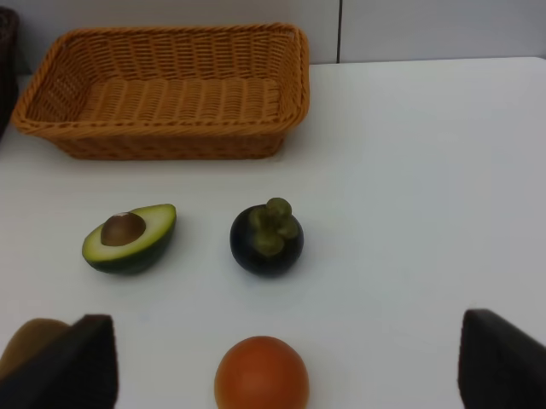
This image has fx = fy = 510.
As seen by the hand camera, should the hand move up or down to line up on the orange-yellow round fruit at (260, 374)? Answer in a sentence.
In the camera picture, the jaws need to travel toward the orange-yellow round fruit at (260, 374) by going down.
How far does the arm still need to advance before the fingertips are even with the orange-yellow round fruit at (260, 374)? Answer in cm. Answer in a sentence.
The gripper's remaining advance to be level with the orange-yellow round fruit at (260, 374) is 16.7 cm.
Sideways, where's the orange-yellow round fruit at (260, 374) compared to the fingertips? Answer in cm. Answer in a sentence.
Lining my fingers up with the orange-yellow round fruit at (260, 374) takes a sideways move of 1.1 cm left.
